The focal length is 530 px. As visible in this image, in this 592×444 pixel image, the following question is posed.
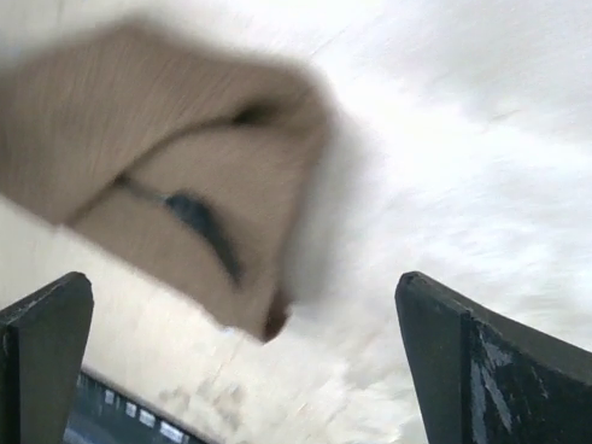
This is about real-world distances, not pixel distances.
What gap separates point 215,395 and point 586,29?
27.5 centimetres

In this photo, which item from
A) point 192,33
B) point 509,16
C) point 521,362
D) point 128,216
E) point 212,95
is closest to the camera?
point 521,362

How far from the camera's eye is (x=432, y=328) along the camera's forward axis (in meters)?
0.13

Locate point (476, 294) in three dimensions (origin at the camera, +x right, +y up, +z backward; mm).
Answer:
(80, -33, -241)

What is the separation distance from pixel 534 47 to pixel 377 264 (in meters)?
0.11

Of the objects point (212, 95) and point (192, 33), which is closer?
point (212, 95)

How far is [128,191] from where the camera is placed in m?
0.27

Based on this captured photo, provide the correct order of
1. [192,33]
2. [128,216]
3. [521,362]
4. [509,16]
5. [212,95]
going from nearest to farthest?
1. [521,362]
2. [509,16]
3. [212,95]
4. [192,33]
5. [128,216]

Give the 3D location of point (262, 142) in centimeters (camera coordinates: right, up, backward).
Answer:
(-1.5, 3.4, -22.3)

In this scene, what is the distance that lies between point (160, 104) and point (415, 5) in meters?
0.12

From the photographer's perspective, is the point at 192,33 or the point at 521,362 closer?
the point at 521,362

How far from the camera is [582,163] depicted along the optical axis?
20.7cm

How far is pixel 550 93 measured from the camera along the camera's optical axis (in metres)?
0.20

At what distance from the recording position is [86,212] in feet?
0.94

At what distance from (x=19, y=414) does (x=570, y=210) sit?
20.3cm

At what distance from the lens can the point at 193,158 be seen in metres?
0.23

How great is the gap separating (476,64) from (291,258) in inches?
4.96

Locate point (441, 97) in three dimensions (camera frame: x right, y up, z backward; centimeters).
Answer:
(5.8, 5.0, -21.8)

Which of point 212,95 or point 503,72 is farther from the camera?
point 212,95

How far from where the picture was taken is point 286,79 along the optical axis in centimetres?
23.1

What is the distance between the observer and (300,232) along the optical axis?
0.872ft

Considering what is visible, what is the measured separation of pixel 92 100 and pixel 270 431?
0.725 feet

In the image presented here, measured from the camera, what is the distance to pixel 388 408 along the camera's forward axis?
11.11 inches
